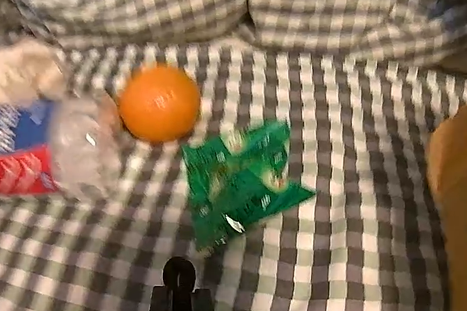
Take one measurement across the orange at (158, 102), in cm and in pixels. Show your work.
Real size ≈ 5.2 cm
Edges: (151, 66), (167, 141)
Apparent size = √((167 - 151)² + (141 - 66)²) = 77 px
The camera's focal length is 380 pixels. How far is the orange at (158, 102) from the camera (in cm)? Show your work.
Depth = focal length × real size / apparent size = 380 × 5.2 / 77 = 25.7 cm
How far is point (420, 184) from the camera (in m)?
0.209
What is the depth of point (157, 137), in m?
0.247
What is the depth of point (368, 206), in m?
0.202
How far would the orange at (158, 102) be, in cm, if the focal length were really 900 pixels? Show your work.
Depth = focal length × real size / apparent size = 900 × 5.2 / 77 = 60.8 cm
